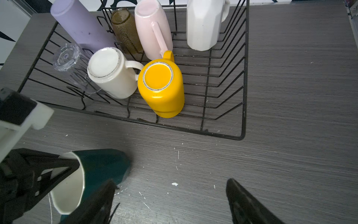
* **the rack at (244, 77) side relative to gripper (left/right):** Right
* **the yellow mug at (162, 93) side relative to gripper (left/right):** Left
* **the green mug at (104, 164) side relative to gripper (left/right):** Left
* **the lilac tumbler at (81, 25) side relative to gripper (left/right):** Left
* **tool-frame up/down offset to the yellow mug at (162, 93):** 2.4 centimetres up
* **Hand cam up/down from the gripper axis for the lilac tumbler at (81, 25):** Up
